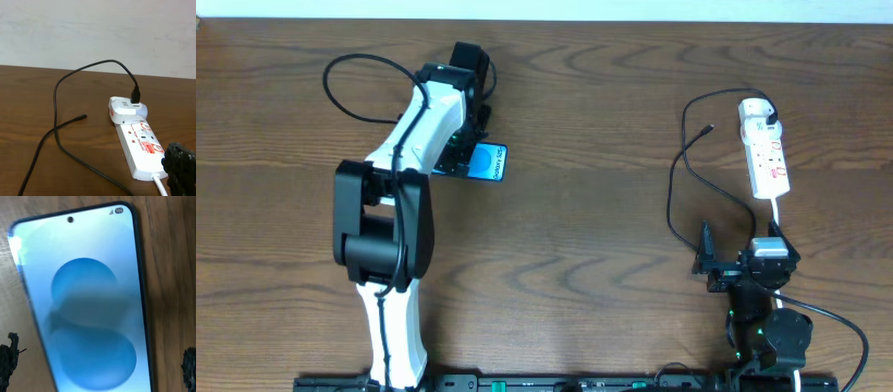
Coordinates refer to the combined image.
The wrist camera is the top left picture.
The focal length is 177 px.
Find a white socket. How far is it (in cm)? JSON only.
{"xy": [142, 142], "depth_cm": 30.5}
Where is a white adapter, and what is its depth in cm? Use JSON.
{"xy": [124, 109], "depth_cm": 34.5}
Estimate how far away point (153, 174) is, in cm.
25.9
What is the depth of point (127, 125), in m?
0.342
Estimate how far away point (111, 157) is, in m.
0.308
